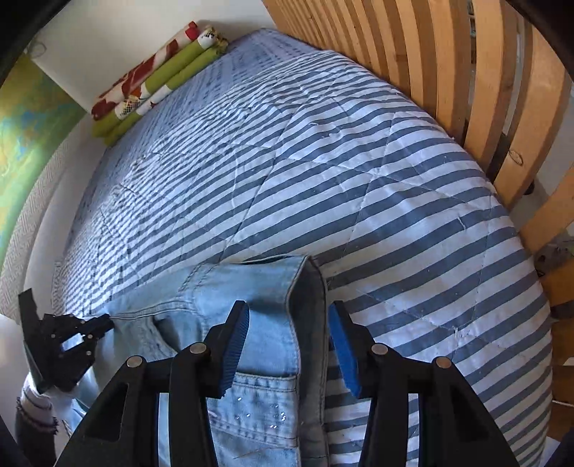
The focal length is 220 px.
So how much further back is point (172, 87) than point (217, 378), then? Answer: roughly 68.3 cm
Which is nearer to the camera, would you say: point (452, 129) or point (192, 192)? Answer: point (452, 129)
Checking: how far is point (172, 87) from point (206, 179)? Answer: roughly 93.0 cm
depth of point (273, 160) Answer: roughly 23.6 cm
